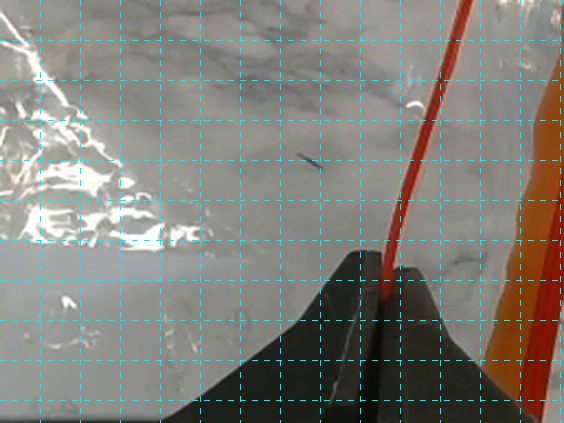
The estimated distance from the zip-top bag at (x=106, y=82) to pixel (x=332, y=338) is 236 millimetres.
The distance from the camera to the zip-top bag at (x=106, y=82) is 322 millimetres.
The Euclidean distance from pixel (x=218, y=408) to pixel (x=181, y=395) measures 264 millimetres.
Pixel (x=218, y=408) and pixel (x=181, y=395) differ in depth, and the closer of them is pixel (x=218, y=408).
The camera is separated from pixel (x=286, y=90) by 325 millimetres.
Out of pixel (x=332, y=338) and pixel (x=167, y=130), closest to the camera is pixel (x=332, y=338).
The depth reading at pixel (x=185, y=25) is 320 millimetres.
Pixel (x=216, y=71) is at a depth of 323 millimetres.
